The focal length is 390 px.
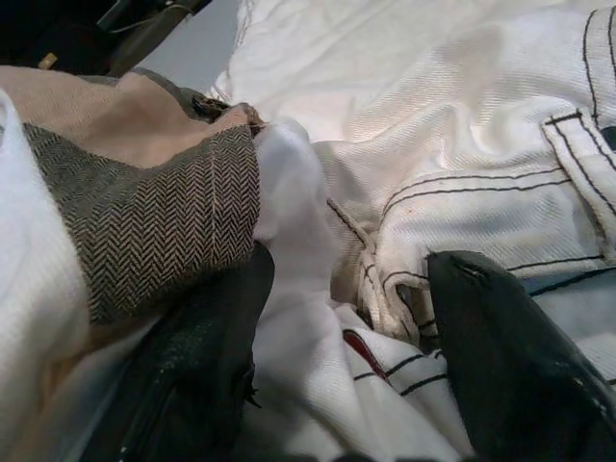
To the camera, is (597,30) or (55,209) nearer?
(55,209)

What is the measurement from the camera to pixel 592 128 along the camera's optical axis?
102mm

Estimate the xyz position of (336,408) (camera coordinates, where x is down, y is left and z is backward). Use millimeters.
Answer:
(37, -5, -81)

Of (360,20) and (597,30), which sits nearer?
(597,30)

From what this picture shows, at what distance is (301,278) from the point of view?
0.11m

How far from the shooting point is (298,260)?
0.11 meters

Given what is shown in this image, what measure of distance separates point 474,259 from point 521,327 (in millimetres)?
21

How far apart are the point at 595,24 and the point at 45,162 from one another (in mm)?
143

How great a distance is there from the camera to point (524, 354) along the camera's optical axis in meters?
0.06

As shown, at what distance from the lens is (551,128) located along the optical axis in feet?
0.35

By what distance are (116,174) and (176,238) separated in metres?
0.02

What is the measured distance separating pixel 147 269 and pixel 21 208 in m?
0.02

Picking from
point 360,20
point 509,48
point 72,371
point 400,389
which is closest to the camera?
point 72,371

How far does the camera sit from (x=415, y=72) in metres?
0.15

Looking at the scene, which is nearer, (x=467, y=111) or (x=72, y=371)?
(x=72, y=371)

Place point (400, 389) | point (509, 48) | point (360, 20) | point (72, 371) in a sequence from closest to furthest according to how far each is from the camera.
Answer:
point (72, 371) < point (400, 389) < point (509, 48) < point (360, 20)

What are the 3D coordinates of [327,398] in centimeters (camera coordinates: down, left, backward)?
(3.5, -0.4, -8.2)

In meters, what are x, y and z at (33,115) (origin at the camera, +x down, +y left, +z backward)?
(-0.026, 0.061, -0.087)

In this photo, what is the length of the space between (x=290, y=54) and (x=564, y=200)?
0.23m

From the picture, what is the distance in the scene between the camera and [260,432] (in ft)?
0.28

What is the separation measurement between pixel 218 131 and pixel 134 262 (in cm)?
5.9

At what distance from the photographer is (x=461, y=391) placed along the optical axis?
3.11 inches

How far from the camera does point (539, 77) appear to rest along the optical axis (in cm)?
11.5
